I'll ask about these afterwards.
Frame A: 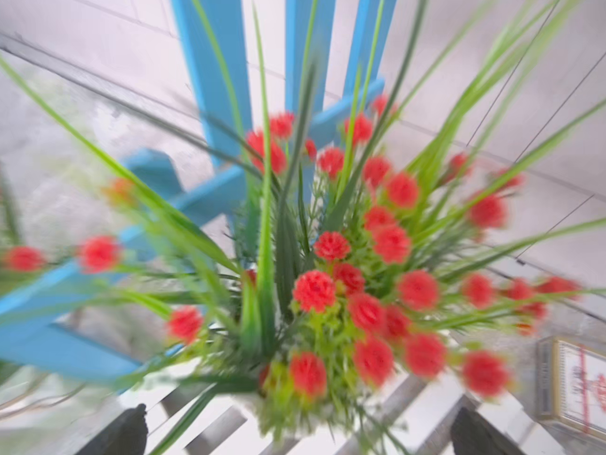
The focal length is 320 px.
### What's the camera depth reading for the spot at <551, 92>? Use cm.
20.0 centimetres

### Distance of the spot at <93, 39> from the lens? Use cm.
32.0 centimetres

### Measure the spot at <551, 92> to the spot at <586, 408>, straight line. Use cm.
20.0 centimetres

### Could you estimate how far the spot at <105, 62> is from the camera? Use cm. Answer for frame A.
33.4 centimetres

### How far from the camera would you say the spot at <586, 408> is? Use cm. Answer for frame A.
21.7 centimetres

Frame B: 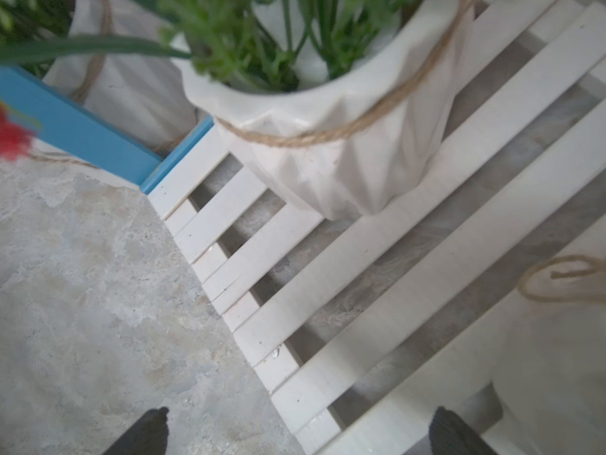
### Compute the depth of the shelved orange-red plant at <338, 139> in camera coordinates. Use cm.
9.4 centimetres

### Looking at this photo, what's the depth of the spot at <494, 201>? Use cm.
14.3 centimetres

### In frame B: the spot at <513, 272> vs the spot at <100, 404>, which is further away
the spot at <100, 404>

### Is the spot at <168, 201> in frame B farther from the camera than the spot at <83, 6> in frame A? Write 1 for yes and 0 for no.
0

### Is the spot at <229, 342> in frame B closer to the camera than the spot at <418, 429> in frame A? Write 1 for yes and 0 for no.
1

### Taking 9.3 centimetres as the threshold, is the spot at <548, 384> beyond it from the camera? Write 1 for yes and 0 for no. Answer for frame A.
1

